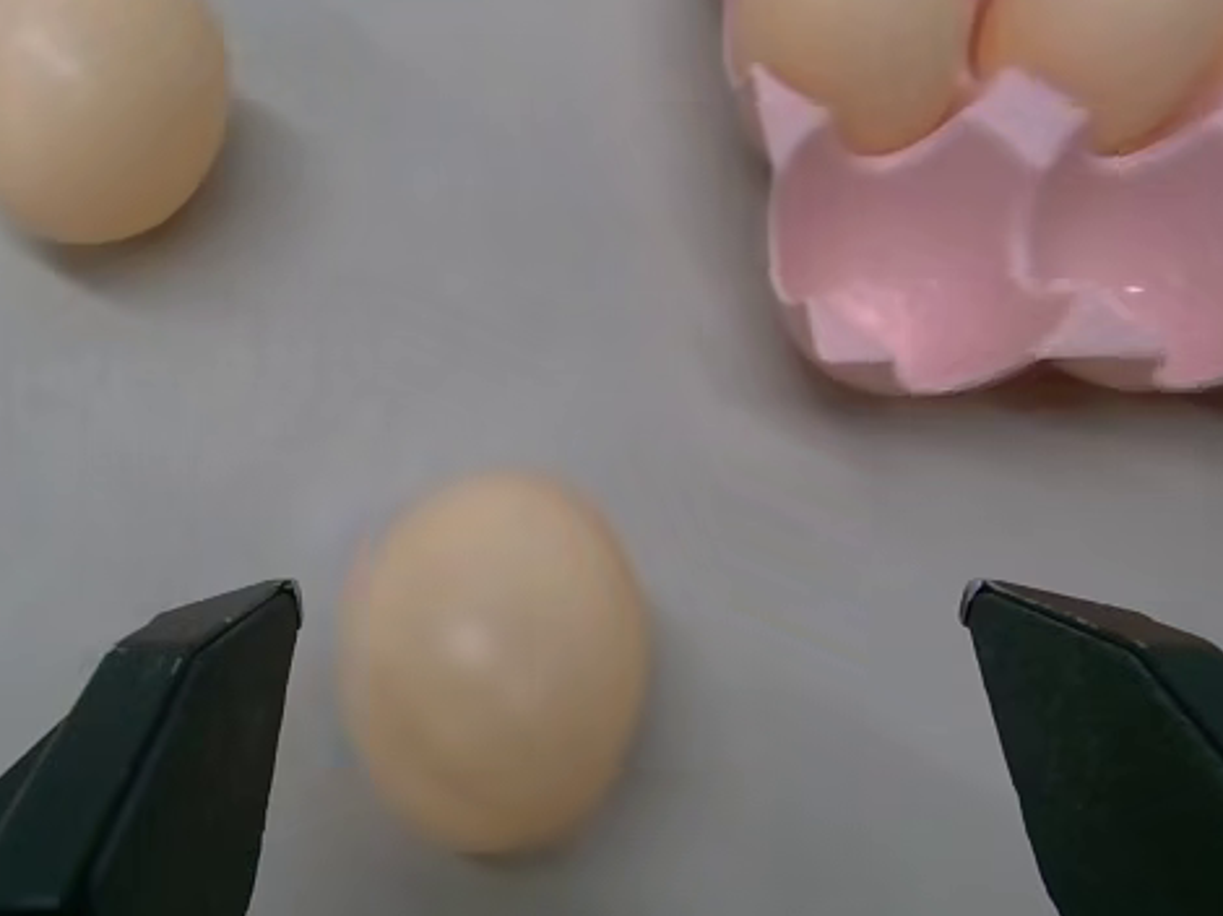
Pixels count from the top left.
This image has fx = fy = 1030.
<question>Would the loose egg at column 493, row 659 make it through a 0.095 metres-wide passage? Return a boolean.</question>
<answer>true</answer>
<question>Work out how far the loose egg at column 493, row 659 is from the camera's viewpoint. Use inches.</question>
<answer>about 4.6 inches</answer>
